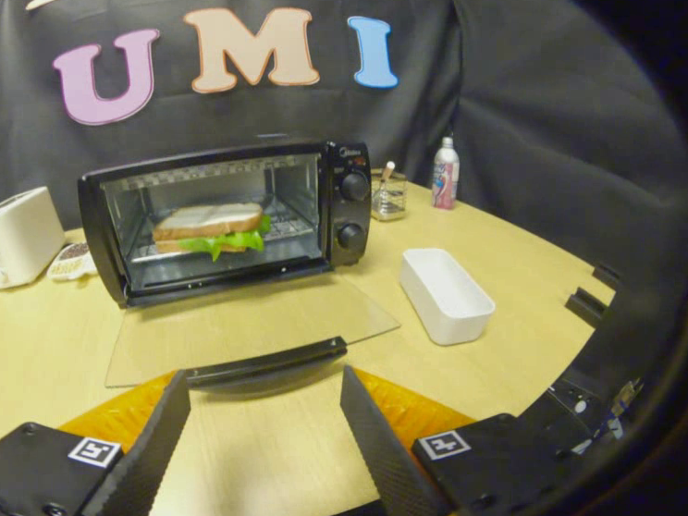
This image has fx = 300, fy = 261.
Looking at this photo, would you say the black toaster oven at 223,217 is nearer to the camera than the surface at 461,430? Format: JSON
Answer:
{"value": false}
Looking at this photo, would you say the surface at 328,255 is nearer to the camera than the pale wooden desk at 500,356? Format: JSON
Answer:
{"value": false}
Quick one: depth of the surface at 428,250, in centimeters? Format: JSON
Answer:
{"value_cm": 40.7}
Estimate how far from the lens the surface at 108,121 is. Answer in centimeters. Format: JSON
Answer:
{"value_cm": 51.2}
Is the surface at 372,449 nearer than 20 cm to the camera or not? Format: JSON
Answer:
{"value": true}
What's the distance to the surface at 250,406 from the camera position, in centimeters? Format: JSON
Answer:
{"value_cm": 21.6}
